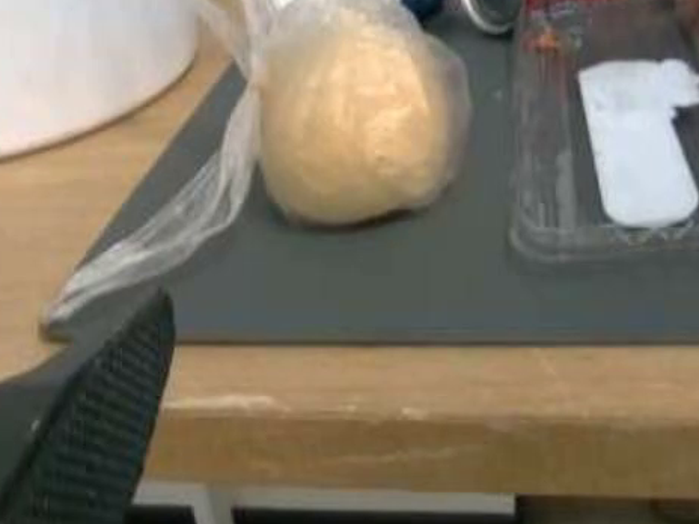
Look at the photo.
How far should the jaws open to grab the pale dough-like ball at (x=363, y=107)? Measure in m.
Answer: 0.082m, roughly.
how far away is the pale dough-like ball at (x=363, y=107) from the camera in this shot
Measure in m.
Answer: That's 0.273m.
